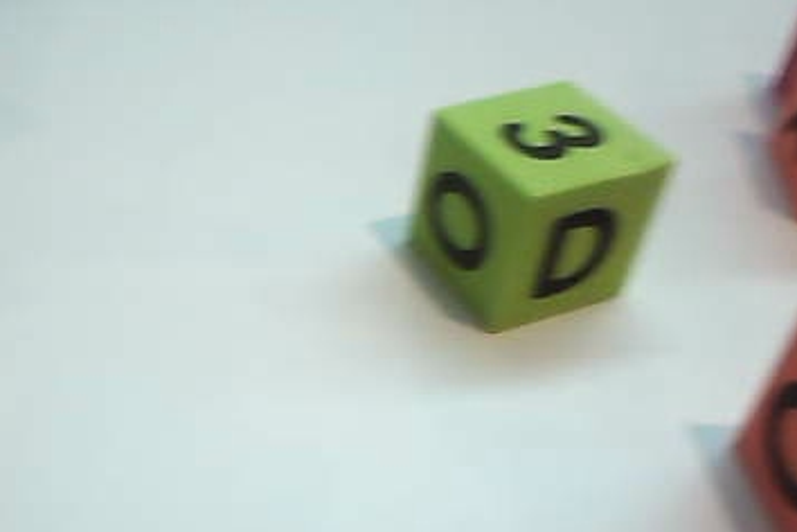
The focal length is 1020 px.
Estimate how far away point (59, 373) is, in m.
0.277
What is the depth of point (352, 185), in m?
0.356
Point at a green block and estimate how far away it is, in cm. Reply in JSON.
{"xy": [539, 183], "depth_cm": 27.4}
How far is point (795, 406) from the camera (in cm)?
24.6
